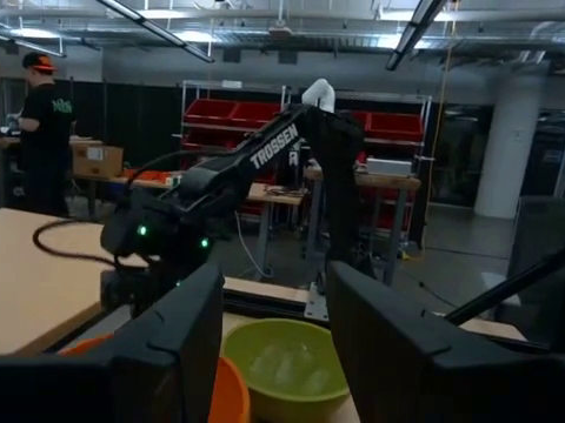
The depth gap between point (157,262) and the farther point (108,73) is 4.62 m.
Measured from the camera, point (345,29) is 4.72 m away.
Point (467,103) is more remote from the camera than point (304,327) by 4.61 m.
The scene depth at point (412,263) is 3.99 m.
A string stretched from point (411,148) to point (345,29) would measure 1.94 m.
From the viewpoint of this photo, point (411,148) is 3.74 m away.
A straight line from point (467,103) to point (412,263) would be 2.53 m long.
